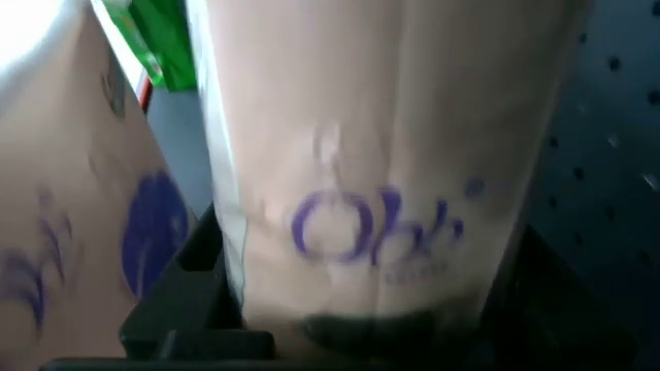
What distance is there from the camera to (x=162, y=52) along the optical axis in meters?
0.36

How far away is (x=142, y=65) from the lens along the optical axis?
373 mm

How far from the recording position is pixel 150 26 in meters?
0.34

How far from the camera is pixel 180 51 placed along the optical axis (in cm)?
36.1

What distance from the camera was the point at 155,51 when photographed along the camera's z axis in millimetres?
355
